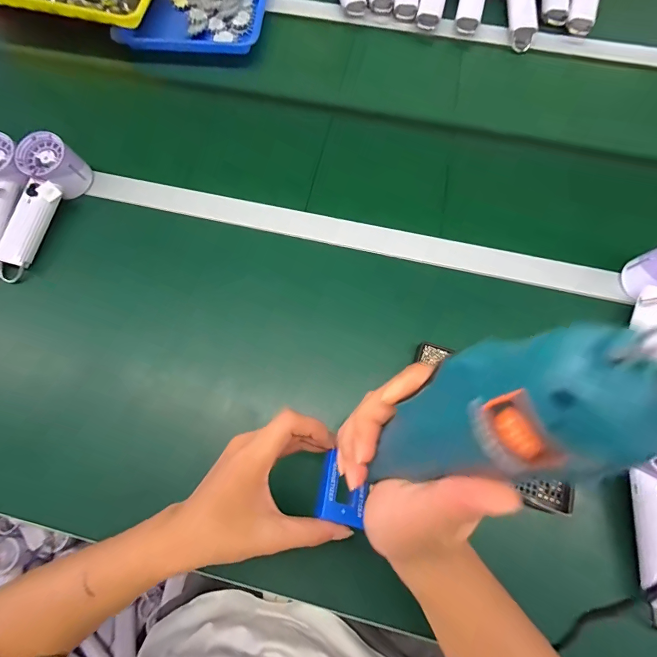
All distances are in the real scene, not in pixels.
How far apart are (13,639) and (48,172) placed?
48.0 centimetres

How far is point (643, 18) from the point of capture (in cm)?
65.5

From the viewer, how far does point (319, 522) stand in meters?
0.28

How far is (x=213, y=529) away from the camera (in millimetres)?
273

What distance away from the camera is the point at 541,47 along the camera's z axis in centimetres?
60.1

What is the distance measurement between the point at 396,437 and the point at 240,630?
365 millimetres

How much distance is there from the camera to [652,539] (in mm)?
374

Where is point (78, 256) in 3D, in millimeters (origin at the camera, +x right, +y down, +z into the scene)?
(-361, -104, 500)

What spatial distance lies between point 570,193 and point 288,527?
0.94m

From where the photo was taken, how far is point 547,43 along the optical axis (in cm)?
59.8

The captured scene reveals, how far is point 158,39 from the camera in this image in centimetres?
55.8

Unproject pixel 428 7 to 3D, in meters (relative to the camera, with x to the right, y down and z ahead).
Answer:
(0.167, -0.542, 0.597)

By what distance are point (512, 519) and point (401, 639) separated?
0.19 metres

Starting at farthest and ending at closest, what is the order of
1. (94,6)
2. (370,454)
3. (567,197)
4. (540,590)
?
(567,197) → (94,6) → (540,590) → (370,454)

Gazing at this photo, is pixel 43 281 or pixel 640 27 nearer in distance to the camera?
pixel 43 281

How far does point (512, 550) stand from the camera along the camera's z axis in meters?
0.42

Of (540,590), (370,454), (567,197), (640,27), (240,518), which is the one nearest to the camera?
(370,454)

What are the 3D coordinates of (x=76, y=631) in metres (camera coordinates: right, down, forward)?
(-0.206, 0.245, 0.295)

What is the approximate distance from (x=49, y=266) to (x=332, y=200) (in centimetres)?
40.4

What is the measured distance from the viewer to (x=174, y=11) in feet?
1.92

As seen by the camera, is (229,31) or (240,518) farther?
(229,31)

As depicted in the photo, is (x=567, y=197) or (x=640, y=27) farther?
(x=567, y=197)

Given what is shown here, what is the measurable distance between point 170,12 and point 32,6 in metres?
0.23
